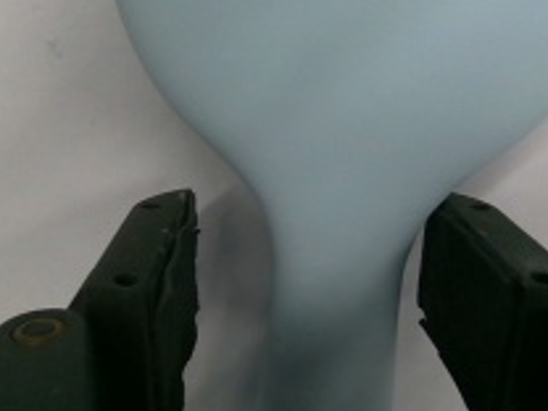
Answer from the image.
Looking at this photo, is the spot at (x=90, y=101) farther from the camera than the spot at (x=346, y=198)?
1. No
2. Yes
2

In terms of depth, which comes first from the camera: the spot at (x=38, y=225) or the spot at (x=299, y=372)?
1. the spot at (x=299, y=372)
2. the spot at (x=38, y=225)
1

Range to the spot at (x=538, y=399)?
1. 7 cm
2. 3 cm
1

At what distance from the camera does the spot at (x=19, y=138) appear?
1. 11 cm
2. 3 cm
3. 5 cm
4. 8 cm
1

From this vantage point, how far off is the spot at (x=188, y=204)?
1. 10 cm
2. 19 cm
1

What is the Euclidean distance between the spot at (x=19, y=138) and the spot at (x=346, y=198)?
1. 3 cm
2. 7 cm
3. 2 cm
2

